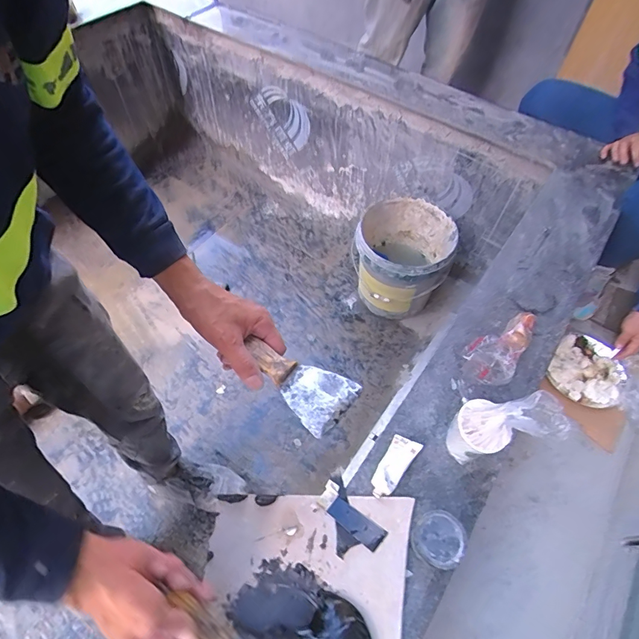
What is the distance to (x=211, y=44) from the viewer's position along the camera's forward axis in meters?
1.536

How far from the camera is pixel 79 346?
0.559 m

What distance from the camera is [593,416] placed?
1010 millimetres

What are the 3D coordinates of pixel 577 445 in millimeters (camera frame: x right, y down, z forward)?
(654, 320, 1007)

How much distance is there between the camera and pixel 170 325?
1.410 metres

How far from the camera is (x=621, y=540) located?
0.829 metres

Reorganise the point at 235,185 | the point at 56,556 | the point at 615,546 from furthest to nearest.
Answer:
the point at 235,185 > the point at 615,546 > the point at 56,556

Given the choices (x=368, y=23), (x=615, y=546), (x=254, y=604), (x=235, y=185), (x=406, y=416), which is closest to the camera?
(x=254, y=604)

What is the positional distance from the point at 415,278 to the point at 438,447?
0.649m

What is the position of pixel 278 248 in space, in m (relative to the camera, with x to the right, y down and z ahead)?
(-0.169, -0.294, 1.649)

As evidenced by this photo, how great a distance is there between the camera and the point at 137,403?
0.718 metres

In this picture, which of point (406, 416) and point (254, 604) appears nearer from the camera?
point (254, 604)

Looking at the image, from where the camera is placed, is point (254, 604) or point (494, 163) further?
point (494, 163)

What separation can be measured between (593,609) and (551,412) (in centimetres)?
60.2

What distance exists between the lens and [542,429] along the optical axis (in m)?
0.457

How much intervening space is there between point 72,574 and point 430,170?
130.6cm

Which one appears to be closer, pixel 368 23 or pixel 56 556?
pixel 56 556

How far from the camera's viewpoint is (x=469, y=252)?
1.412m

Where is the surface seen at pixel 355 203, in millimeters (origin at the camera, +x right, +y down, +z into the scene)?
(146, -472, 1618)

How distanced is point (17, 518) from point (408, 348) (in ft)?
3.876

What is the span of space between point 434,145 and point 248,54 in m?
0.785

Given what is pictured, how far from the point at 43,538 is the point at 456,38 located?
57.77 inches

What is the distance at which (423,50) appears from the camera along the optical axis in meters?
1.293
